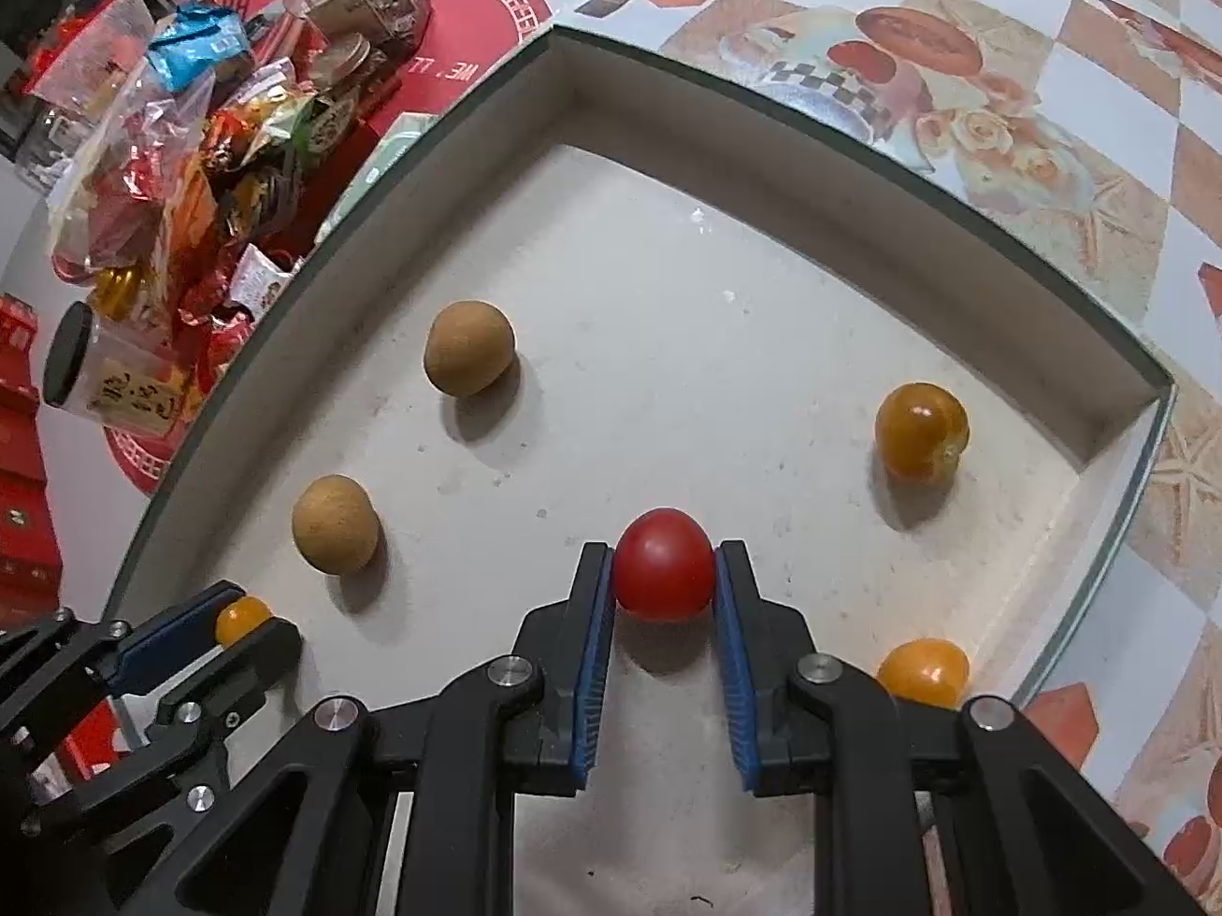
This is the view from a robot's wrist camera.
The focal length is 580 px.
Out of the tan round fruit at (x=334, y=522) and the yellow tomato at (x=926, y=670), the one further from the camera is the tan round fruit.
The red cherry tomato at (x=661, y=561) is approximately 2.1 cm in width.
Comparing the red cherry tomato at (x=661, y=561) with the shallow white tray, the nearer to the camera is the red cherry tomato.
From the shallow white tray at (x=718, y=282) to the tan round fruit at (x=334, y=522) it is 12.1 cm.
